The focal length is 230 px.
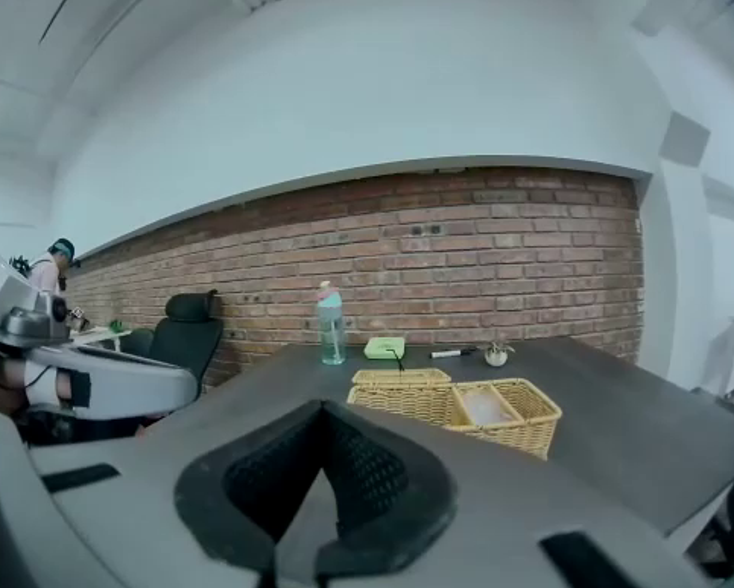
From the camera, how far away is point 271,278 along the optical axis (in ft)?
3.178

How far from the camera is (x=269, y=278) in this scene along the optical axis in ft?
3.183

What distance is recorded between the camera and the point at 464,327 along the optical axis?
87.8 centimetres

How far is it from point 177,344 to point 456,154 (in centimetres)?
139.5

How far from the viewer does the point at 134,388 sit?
75 millimetres

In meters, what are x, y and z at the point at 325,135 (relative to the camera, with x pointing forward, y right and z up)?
(0.749, -0.137, 0.595)

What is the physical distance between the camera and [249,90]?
755 millimetres

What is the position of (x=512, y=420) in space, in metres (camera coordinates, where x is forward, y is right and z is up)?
(0.265, 0.198, -0.165)

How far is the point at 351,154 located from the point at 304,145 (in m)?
0.194

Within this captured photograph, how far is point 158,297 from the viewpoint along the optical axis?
1085 mm

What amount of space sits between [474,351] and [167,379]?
85.7 cm

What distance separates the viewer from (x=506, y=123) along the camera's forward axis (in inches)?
26.34

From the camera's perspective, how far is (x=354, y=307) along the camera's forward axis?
92.8cm

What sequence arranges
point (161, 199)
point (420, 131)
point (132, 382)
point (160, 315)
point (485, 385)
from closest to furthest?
point (132, 382), point (485, 385), point (420, 131), point (161, 199), point (160, 315)

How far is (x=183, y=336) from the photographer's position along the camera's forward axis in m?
0.851

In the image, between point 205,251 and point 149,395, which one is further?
point 205,251

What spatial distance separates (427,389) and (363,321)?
22.15 inches

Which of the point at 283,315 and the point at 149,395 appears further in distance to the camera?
the point at 283,315

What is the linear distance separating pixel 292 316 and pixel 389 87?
3.352 feet

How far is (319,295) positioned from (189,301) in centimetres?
71.1

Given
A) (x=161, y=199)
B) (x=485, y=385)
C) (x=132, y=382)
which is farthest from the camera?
(x=161, y=199)

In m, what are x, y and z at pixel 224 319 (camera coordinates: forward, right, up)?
(1.023, -0.723, -0.135)

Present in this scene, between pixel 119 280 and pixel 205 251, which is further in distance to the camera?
pixel 119 280
